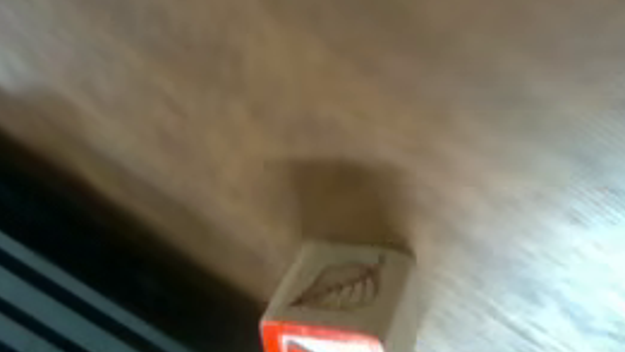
Comparing how far pixel (8,130) and pixel (319,331) are from the camera, the farther is pixel (8,130).
The estimated depth of pixel (405,73) from the camera is 0.16 m.
The segment joining pixel (405,73) and pixel (494,32) has a length of 0.02 m.
